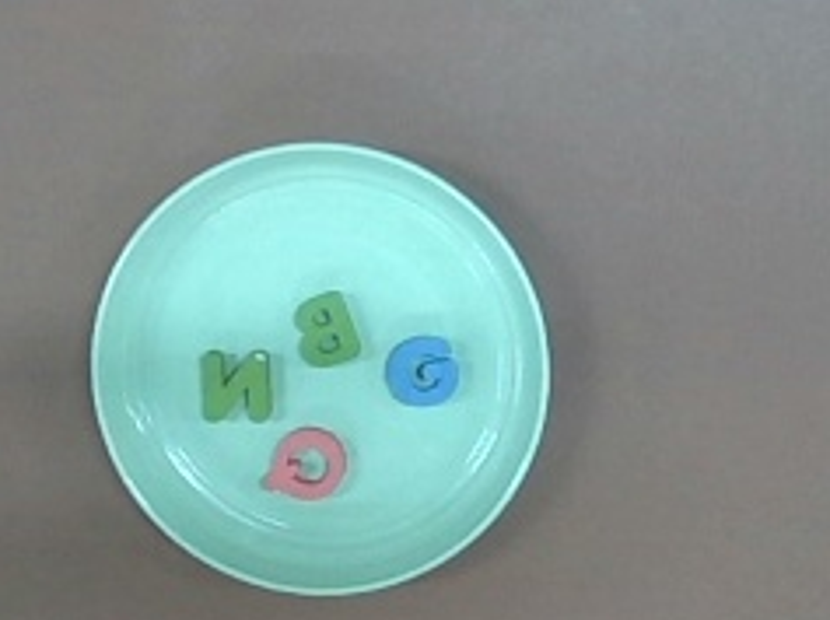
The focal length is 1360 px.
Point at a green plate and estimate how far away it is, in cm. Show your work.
Position in the image: (323, 369)
Opposite edges: (92, 369), (548, 369)
Size in the image = 548 - 92 = 456 px
True size ≈ 19.7 cm
Depth = focal length × true size / size in the image = 1360 × 19.7 / 456 = 58.8 cm
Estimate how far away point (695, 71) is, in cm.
58.8
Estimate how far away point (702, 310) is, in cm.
60.2
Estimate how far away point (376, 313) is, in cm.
60.2
